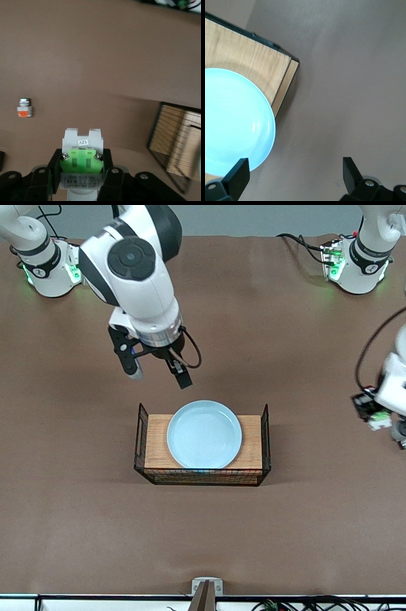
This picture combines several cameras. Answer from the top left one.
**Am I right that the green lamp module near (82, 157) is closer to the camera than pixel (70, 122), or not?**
yes

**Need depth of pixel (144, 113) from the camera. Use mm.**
531

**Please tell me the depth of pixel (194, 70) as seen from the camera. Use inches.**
20.3

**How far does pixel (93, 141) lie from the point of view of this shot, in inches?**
6.0

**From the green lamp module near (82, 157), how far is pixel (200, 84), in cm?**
50.8

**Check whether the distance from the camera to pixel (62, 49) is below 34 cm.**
no

